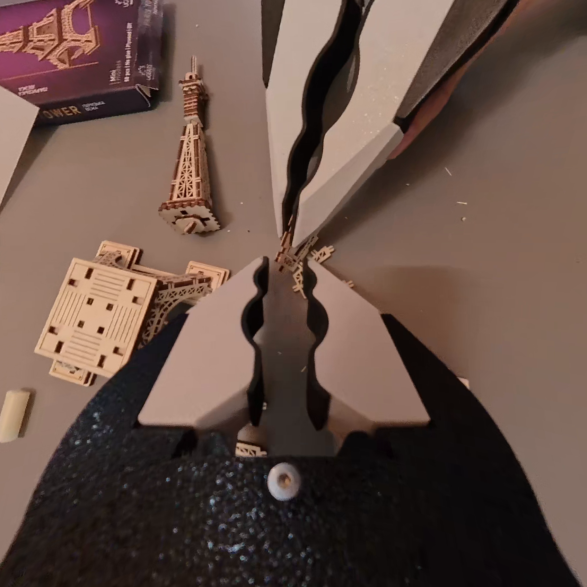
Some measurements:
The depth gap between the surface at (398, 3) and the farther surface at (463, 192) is 3.0 in.
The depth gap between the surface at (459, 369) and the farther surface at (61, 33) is 1.6 in.
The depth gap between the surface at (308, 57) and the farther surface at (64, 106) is 3.0 in.
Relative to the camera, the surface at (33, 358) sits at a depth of 6.4 in.
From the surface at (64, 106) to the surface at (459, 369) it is 11.4 in.
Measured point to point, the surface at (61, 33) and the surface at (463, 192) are 11.3 in apart.
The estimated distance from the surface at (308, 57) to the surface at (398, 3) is 1.3 in.
